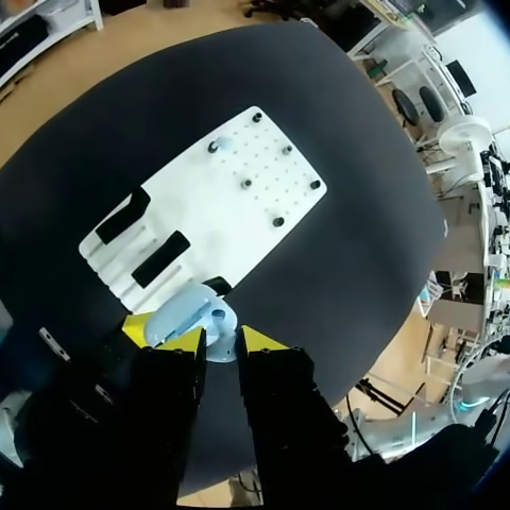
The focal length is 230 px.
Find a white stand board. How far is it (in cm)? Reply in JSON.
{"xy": [226, 199], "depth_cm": 26.0}
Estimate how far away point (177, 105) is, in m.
0.25
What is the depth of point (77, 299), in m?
0.22
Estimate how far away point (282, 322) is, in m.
0.28
